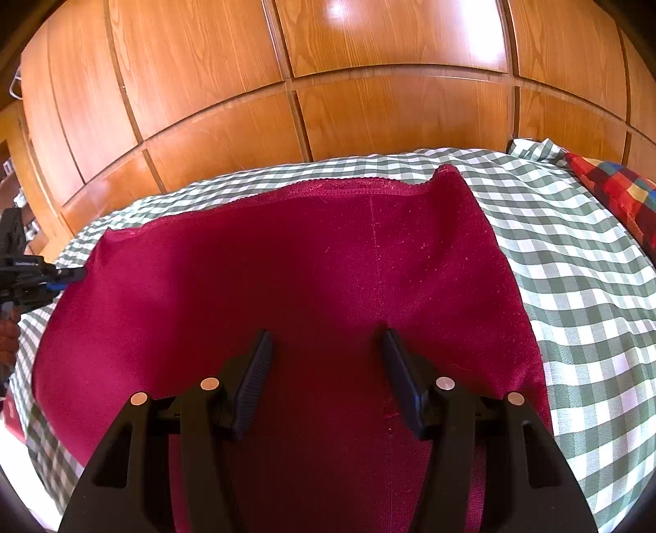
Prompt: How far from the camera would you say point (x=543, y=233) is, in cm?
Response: 16.5

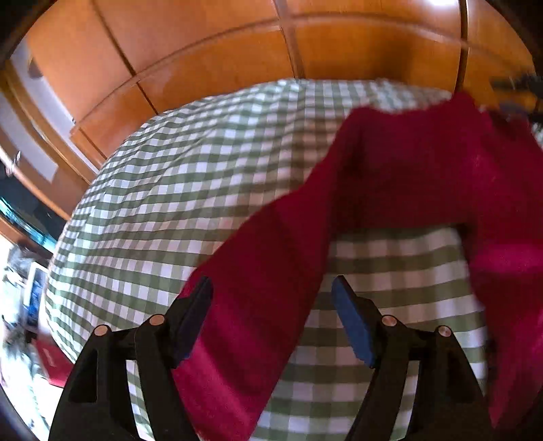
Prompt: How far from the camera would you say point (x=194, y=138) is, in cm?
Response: 30.9

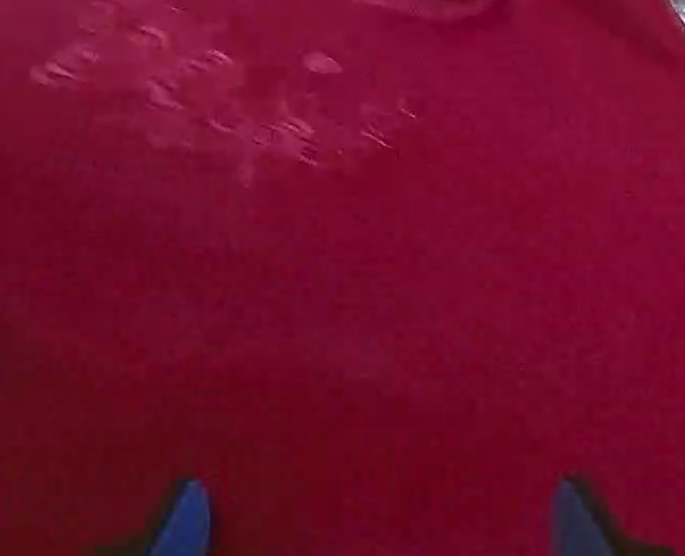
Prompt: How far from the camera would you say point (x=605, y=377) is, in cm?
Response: 17.0

